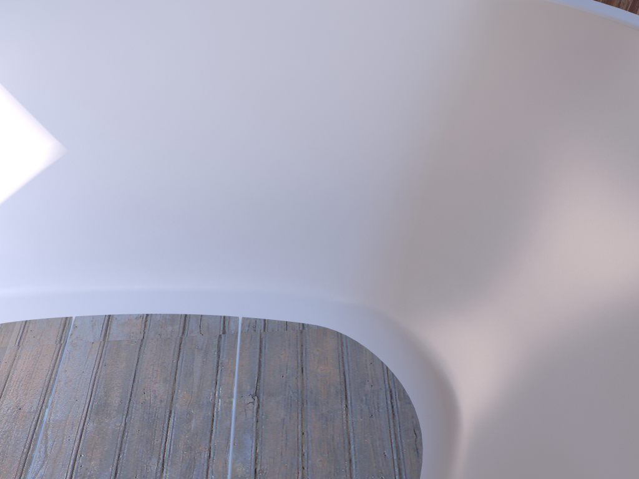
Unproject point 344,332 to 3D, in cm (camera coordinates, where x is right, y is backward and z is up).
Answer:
(5, -121, -20)

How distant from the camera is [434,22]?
87 centimetres

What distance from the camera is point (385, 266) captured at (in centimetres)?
116

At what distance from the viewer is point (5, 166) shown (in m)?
1.13

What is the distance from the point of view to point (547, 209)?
0.90 m

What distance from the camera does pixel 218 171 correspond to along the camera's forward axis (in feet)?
3.65

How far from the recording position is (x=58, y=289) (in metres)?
1.29

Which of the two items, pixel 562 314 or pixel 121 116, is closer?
pixel 562 314

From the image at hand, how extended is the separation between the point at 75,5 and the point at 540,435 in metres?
1.04

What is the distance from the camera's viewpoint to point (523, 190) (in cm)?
92

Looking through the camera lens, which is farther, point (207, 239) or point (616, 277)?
point (207, 239)

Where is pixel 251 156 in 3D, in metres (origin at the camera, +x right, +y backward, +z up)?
(-0.13, -1.08, 0.16)

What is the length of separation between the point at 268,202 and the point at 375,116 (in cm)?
29

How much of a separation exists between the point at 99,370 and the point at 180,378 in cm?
18

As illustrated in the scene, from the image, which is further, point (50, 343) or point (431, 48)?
point (50, 343)

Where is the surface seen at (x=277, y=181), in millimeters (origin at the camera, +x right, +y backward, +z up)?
(-84, -1110, 117)

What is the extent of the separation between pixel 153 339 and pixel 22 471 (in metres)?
0.35

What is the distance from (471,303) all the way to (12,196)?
3.18 ft

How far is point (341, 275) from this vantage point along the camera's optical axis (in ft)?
3.96

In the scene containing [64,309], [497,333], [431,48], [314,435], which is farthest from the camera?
[64,309]

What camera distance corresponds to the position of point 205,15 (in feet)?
3.02

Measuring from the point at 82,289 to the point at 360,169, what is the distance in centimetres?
72

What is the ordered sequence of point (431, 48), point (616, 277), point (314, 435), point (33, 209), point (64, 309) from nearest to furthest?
point (616, 277), point (431, 48), point (314, 435), point (33, 209), point (64, 309)
